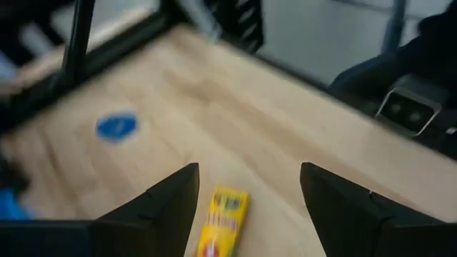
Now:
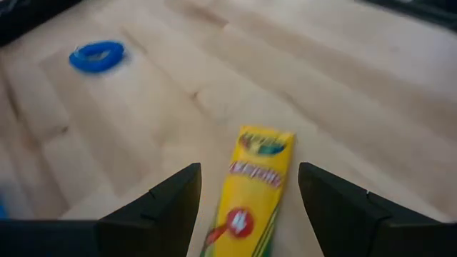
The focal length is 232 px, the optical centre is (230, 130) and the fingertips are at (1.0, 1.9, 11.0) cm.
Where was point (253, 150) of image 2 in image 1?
[222, 207]
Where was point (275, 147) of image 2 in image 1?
[236, 204]
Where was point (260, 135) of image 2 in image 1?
[227, 195]
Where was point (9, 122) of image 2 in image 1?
[49, 174]
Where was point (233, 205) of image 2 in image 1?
[207, 244]
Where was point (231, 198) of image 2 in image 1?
[207, 239]
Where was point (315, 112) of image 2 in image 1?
[266, 175]
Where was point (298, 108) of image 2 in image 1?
[255, 171]
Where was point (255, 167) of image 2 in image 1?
[222, 218]
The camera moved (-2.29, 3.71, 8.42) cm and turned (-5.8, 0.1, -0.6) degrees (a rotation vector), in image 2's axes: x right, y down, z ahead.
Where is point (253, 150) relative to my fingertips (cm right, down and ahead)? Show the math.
Same point in image 1: (222, 207)
Lens distortion: small
Without the rotation = (222, 207) rotated by (5.8, -0.1, 0.6) degrees = (221, 182)
Shift in x = 221 - 253 = -32 px
Pixels from centre = 221 - 230 = -9 px
Depth = (focal length * move right - pixels from centre * move ahead) / shift = (232 * (-2.29) - (-9) * 8.42) / (-32) = (-531.28 - (-75.78)) / (-32) = -455.5 / (-32) = 14.2 cm
Right of the camera = (x - centre x) * depth / focal length = (253 - 230) * 14.2 / 232 = 1.4 cm
Down from the camera = (y - centre y) * depth / focal length = (150 - 130) * 14.2 / 232 = 1.2 cm
Offset = (right, down, depth) - fingertips = (1.4, 1.2, 14.2) - (1.0, 1.9, 11.0) = (0.4, -0.7, 3.2) cm
Between the fingers? no
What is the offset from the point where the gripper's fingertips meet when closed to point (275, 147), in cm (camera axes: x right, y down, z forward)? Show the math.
Same point in image 1: (236, 204)
Lens distortion: small
Without the rotation = (236, 204) rotated by (5.8, -0.1, 0.6) degrees = (235, 179)
Shift in x = 235 - 275 = -40 px
Pixels from centre = 235 - 230 = 5 px
Depth = (focal length * move right - pixels from centre * move ahead) / shift = (232 * (-2.29) - 5 * 8.42) / (-40) = (-531.28 - 42.1) / (-40) = -573.38 / (-40) = 14.3 cm
Right of the camera = (x - centre x) * depth / focal length = (275 - 230) * 14.3 / 232 = 2.8 cm
Down from the camera = (y - centre y) * depth / focal length = (147 - 130) * 14.3 / 232 = 1.0 cm
Offset = (right, down, depth) - fingertips = (2.8, 1.0, 14.3) - (1.0, 1.9, 11.0) = (1.8, -0.9, 3.3) cm
Between the fingers? no
